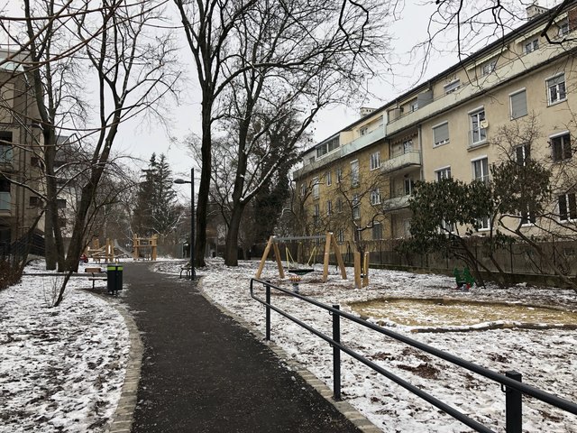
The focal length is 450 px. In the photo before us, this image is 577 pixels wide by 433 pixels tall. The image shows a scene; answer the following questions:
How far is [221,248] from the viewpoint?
47094 mm

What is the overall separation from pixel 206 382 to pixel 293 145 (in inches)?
934

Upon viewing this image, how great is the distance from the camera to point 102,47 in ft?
31.2

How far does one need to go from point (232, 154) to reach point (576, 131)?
2375 cm

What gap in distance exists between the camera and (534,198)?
12562 mm

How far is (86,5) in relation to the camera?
271 centimetres

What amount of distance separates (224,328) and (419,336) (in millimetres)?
3184

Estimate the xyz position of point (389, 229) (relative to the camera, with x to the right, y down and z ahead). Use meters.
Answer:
(7.24, 0.94, 32.09)

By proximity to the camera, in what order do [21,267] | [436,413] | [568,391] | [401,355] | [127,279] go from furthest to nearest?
[127,279]
[21,267]
[401,355]
[568,391]
[436,413]

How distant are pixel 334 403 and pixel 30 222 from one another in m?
31.2

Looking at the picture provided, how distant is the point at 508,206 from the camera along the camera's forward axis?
1316 cm

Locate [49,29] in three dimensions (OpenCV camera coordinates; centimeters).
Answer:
(-146, -114, 272)

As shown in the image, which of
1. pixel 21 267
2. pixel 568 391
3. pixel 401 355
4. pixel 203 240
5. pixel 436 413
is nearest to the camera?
pixel 436 413

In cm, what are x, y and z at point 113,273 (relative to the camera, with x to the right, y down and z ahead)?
(-498, 163, 1266)

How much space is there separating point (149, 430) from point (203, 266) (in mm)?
20470

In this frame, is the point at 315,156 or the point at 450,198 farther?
the point at 315,156

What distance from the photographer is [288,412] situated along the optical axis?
3889 millimetres

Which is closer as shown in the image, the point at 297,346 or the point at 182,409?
the point at 182,409

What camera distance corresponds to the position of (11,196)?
25.6 meters

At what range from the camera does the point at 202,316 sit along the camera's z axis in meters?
8.91

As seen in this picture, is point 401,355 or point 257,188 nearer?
point 401,355

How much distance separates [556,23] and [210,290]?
11.6 meters

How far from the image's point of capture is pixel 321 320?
8352 mm
